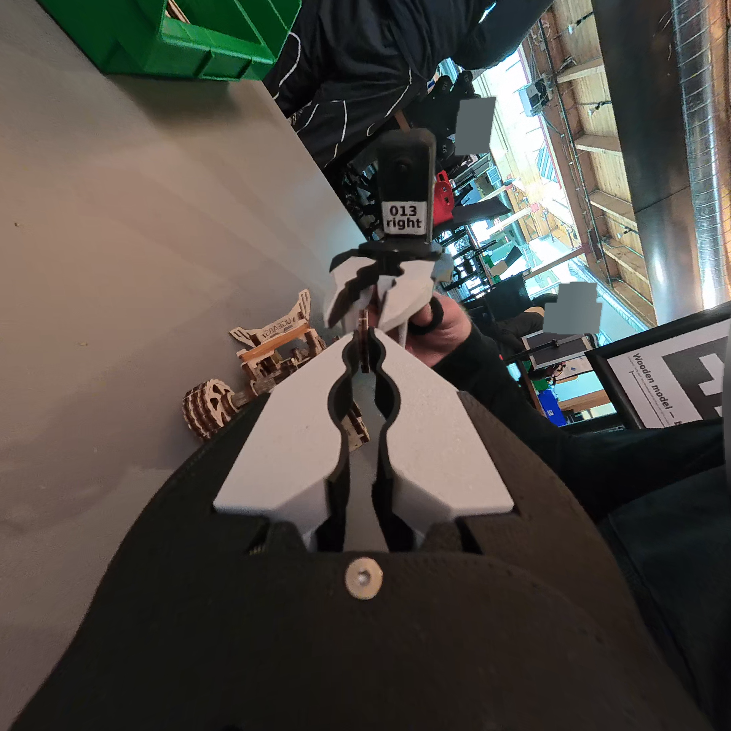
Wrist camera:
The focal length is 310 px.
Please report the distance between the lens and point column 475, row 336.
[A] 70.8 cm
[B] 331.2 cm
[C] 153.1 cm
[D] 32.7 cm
D
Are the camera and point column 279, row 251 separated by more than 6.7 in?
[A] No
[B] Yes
B
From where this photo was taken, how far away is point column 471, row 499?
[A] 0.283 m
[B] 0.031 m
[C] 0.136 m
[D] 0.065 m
D
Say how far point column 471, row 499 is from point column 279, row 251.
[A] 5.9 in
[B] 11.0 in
B
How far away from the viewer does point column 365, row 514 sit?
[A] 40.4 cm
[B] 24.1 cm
B
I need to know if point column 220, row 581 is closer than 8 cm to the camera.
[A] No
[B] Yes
B
